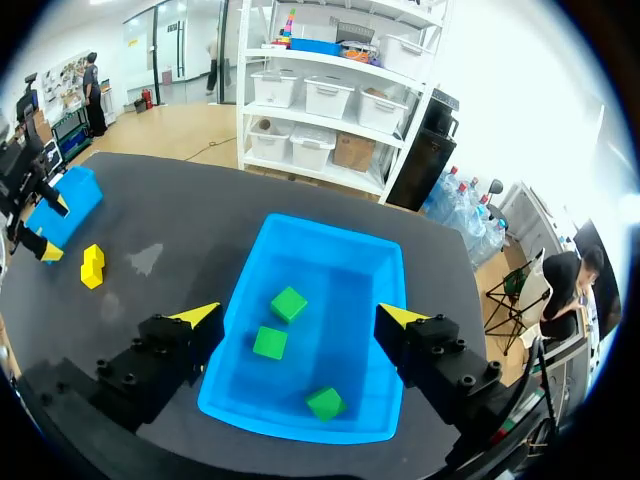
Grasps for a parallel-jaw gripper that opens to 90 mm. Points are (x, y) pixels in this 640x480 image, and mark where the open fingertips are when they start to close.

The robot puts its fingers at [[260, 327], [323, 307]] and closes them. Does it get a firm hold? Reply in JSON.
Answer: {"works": false, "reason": "blocked"}

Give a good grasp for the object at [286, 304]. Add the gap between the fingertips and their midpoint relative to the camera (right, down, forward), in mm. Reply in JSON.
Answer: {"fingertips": [[279, 327], [296, 289]], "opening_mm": 54, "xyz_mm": [-23, 89, 242]}

